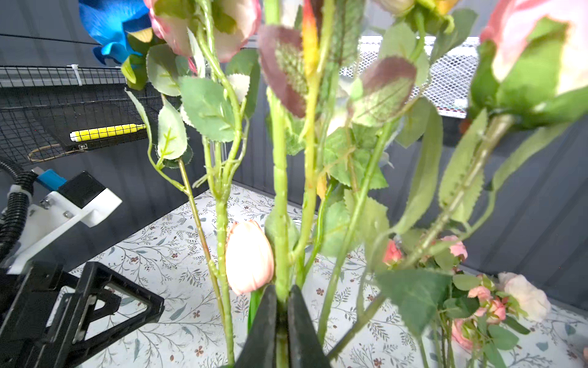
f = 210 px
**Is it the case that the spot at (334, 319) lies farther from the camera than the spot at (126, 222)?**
no

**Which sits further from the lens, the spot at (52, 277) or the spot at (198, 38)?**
The spot at (52, 277), by depth.

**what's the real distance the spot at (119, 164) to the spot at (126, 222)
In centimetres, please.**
Straight line: 16.6 centimetres.

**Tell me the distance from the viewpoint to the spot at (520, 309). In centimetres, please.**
About 41.9 centimetres from the camera.

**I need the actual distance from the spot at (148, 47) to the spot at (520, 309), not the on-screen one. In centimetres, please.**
Close to 72.3 centimetres.

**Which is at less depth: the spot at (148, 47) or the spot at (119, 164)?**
That would be the spot at (148, 47).

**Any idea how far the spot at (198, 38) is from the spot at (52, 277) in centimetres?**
Around 19.5 centimetres.

